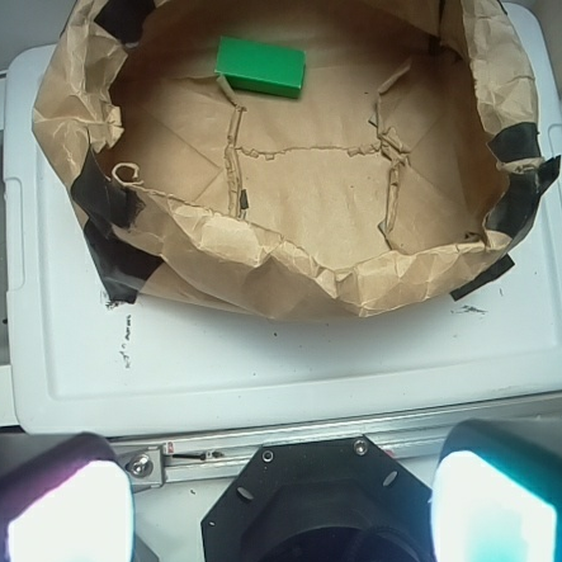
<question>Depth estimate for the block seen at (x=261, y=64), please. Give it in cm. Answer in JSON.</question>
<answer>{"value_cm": 28.9}</answer>
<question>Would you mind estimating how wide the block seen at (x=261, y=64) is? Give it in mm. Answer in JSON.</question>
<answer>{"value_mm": 36}</answer>
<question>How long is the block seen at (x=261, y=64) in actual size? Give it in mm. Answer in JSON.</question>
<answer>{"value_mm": 62}</answer>
